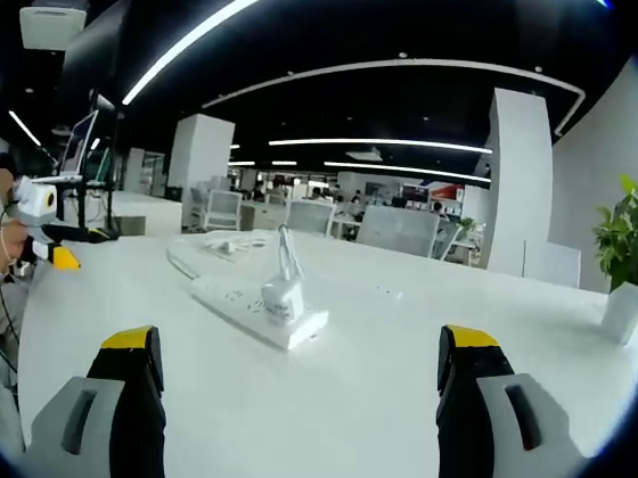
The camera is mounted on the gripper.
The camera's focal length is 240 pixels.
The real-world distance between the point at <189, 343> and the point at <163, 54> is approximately 3.49 m.
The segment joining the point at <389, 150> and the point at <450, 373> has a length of 4.99 m.
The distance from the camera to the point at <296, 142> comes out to 4.87 m.
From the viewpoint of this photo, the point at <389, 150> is 4.51 m away.
